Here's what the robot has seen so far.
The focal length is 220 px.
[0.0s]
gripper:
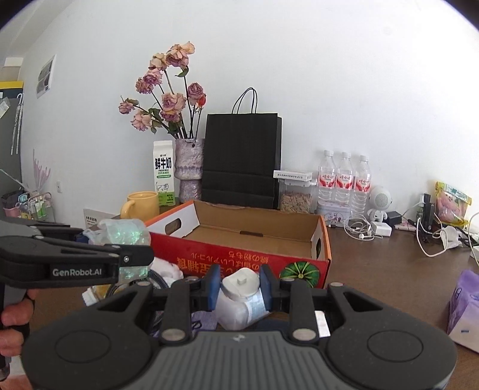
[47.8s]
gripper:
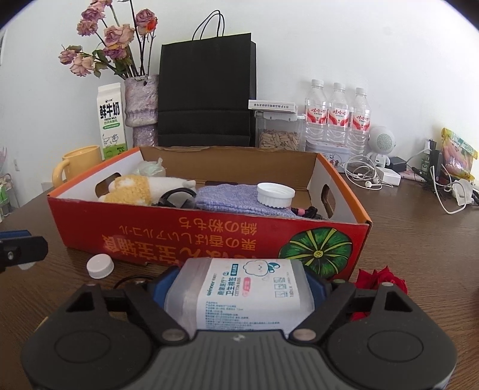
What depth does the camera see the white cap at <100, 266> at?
Around 7.3 in

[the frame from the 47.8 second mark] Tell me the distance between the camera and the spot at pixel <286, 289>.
Around 4.3 in

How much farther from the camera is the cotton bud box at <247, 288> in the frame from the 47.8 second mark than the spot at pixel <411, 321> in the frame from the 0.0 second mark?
2.4 in

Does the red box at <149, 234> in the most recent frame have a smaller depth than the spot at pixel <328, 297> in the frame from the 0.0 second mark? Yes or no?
No

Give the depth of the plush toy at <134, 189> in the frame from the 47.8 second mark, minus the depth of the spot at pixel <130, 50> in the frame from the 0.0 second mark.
-22.8 in

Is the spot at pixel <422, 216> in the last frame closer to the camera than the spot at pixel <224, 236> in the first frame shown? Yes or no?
Yes

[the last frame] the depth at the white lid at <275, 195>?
Around 8.7 in

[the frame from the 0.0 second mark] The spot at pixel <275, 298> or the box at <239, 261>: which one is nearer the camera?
The spot at pixel <275, 298>

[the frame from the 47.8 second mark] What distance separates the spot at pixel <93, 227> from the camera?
Around 7.4 in

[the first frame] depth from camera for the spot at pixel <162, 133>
Around 35.0 in

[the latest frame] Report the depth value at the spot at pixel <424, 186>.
Around 18.4 in

